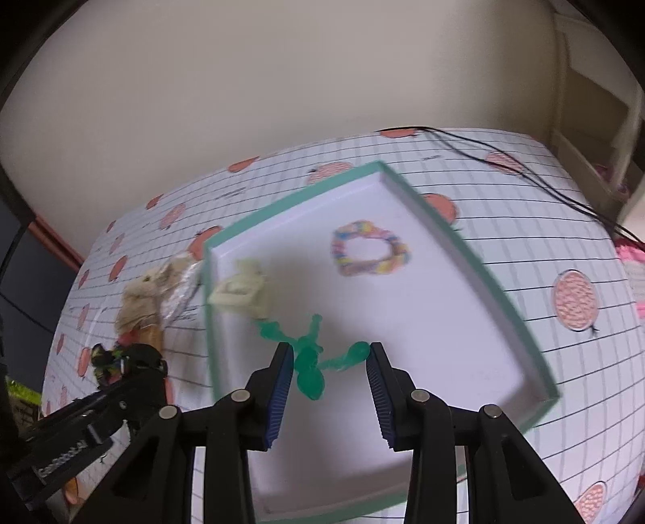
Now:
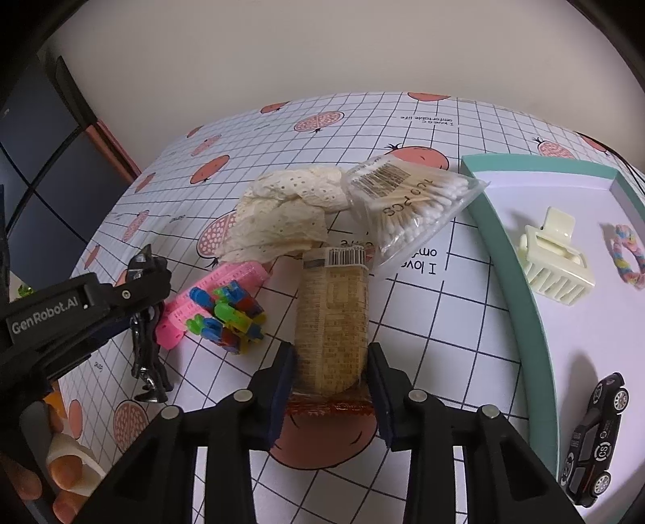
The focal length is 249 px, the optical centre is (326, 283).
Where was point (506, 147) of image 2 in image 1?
[274, 197]
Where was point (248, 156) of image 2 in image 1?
[136, 256]
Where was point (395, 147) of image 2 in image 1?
[199, 233]
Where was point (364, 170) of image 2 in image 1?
[162, 270]
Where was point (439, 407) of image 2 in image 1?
on the gripper
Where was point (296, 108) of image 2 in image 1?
[165, 202]
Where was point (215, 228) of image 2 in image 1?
hidden
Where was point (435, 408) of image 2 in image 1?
on the gripper
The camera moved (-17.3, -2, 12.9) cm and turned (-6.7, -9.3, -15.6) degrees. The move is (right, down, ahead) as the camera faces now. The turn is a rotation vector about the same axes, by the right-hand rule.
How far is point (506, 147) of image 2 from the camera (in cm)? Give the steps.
Match in image 1: (274, 197)
Lens distortion: too large to triangulate
Estimated depth: about 18.3 cm
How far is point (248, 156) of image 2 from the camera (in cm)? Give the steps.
Match in image 1: (136, 256)
Lens distortion: too large to triangulate
Estimated depth: about 29.4 cm
